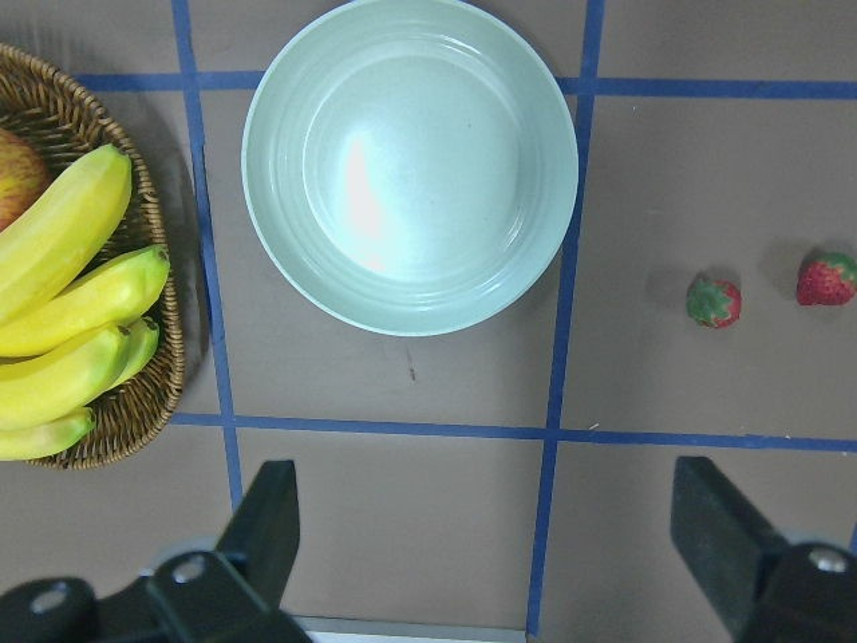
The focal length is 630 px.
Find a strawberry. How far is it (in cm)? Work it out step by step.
Pixel: (828, 275)
Edge pixels: (826, 253), (826, 304)
Span in the image = 304 - 253 = 51 px
Physical span ≈ 3.1 cm
Distance = focal length × physical span / span in the image = 630 × 3.1 / 51 = 38.3 cm
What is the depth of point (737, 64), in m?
0.36
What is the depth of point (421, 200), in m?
0.39
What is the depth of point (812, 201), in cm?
38.4
